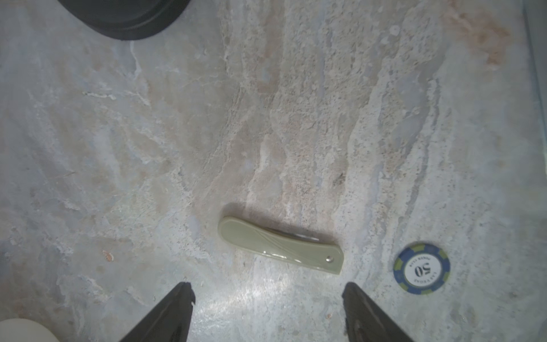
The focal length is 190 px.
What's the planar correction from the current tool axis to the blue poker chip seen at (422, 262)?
right by 12.3 cm, down by 3.4 cm
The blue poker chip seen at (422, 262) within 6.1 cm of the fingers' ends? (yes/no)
no
